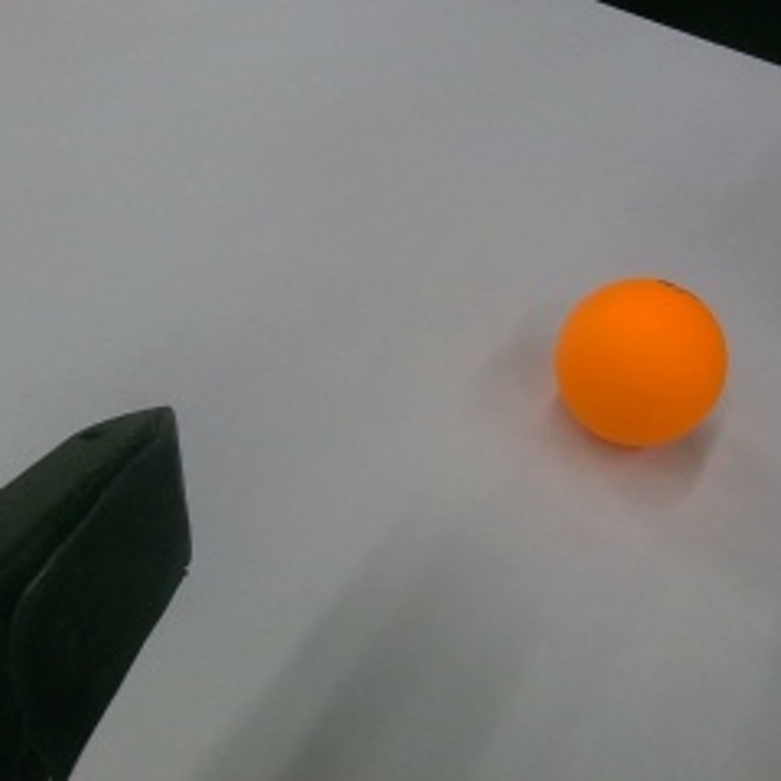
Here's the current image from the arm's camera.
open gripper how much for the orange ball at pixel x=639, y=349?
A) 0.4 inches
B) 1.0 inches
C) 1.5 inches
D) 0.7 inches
C)
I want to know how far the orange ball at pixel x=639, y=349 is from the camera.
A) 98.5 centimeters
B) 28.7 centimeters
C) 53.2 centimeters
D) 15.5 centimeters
D)
